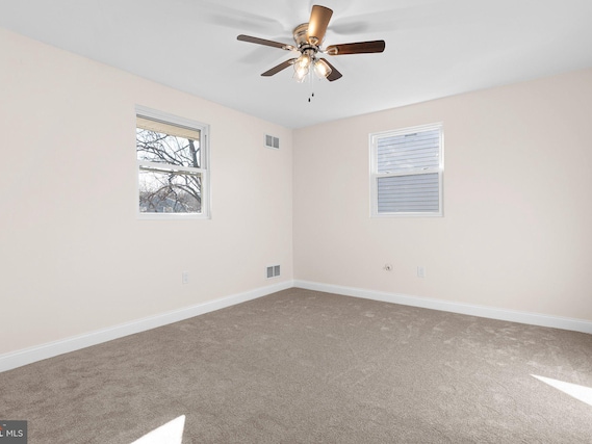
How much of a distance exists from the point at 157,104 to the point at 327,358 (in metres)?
3.04

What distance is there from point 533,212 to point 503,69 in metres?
1.49

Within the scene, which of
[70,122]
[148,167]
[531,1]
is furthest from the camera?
[148,167]

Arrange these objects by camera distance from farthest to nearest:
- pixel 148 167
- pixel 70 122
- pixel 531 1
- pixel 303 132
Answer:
pixel 303 132 → pixel 148 167 → pixel 70 122 → pixel 531 1

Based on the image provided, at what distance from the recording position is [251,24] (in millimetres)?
2426

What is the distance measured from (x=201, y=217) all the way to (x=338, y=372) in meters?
2.44

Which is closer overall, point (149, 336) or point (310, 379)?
point (310, 379)

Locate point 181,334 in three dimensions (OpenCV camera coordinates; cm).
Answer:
(-113, 111, 322)

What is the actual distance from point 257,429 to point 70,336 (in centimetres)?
203

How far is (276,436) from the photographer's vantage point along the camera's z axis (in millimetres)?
1716

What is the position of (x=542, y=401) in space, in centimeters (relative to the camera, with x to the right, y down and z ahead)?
(151, 111, 206)

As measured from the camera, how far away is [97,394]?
6.87 ft

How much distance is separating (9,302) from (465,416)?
3.24 metres

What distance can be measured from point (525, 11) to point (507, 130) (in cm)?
155

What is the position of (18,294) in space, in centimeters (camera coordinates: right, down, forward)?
(-217, 57, 251)

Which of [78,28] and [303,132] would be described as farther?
[303,132]

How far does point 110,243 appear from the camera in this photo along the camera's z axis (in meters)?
3.10

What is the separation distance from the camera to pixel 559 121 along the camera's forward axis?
11.0ft

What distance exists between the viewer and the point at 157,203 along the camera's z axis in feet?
11.8

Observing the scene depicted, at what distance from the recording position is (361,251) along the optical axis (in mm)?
4716

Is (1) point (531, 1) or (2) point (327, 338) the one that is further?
(2) point (327, 338)

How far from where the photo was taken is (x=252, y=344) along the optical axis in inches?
116

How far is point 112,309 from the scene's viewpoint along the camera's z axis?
3.11m
